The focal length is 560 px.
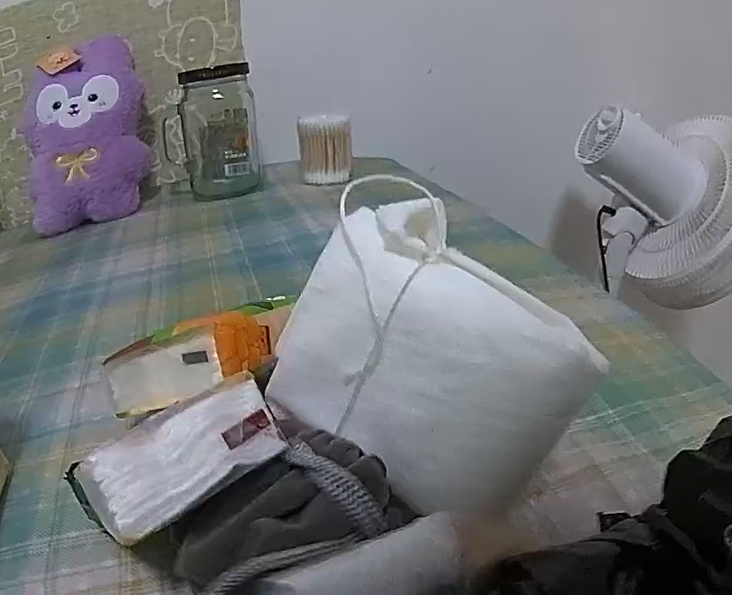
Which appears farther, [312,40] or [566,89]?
[566,89]

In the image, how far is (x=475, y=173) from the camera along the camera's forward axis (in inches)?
29.81

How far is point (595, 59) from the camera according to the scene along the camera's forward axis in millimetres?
729

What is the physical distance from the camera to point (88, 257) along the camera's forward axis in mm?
432

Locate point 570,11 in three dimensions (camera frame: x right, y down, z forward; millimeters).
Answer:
(285, -432, 691)

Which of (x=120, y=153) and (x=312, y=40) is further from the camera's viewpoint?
(x=312, y=40)

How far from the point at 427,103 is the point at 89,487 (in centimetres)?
67.4

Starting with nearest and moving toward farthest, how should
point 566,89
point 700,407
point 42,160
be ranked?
point 700,407, point 42,160, point 566,89

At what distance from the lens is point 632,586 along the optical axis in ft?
0.340

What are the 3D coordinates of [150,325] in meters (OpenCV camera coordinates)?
(-0.123, 0.011, 0.303)

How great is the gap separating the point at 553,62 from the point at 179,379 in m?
0.734

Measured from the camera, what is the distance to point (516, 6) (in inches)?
26.49

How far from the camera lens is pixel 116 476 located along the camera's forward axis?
0.380 feet

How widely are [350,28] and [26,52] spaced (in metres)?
0.380

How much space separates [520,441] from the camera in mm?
130

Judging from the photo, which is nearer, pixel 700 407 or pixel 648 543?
pixel 648 543

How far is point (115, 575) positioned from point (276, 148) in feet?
1.940

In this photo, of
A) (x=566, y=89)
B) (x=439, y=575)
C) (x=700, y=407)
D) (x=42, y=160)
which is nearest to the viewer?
(x=439, y=575)

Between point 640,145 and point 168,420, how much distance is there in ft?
2.084

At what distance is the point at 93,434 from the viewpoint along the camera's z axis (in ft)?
0.699

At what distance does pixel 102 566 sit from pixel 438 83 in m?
0.681

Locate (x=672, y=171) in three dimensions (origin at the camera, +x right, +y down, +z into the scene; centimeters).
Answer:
(37.2, -17.9, 60.7)

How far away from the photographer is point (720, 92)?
2.630 feet
